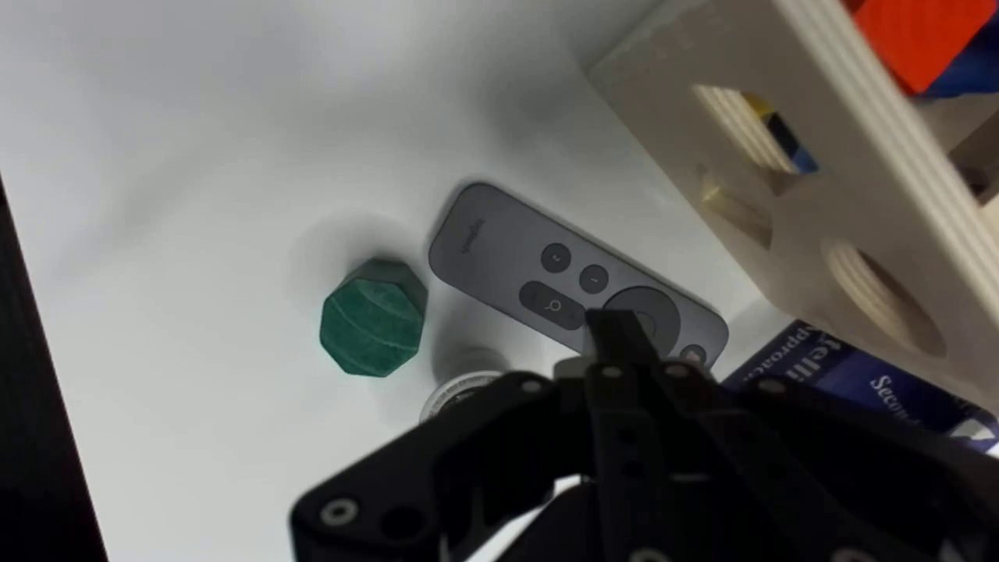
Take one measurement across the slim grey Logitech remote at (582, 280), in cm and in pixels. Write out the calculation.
Real size ≈ 4.8 cm
Endpoints: (551, 338), (602, 245)
Size in pixels = √((602 - 551)² + (338 - 245)²) = 106 px
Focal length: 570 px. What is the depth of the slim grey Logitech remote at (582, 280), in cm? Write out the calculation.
Distance from the camera = focal length × real size / size in pixels = 570 × 4.8 / 106 = 25.8 cm
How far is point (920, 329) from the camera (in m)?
0.168
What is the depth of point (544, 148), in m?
0.245
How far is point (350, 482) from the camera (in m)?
0.092
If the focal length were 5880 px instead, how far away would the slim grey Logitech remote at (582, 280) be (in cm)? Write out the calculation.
Distance from the camera = focal length × real size / size in pixels = 5880 × 4.8 / 106 = 266.3 cm
